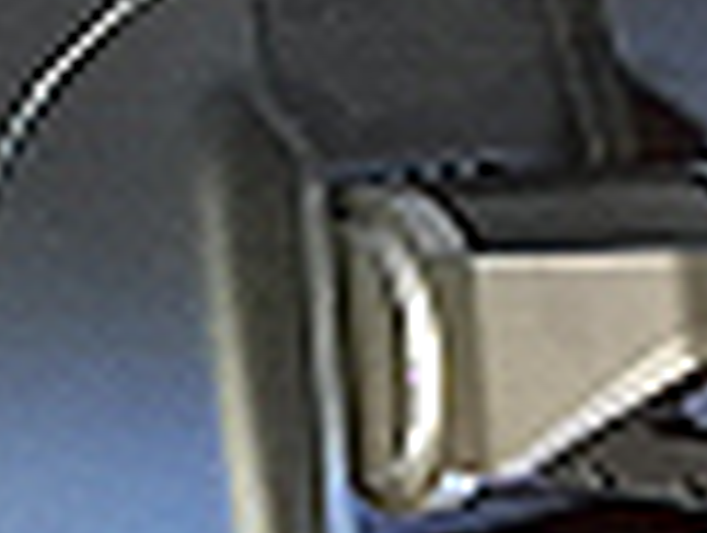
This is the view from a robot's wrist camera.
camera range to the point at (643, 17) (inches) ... 21.7
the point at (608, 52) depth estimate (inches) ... 21.4
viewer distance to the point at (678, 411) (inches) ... 12.7
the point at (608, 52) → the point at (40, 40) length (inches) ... 11.3
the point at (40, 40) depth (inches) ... 15.9
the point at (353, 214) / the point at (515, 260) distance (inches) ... 3.4
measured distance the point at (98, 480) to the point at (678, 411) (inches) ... 8.1
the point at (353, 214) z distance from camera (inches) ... 15.9
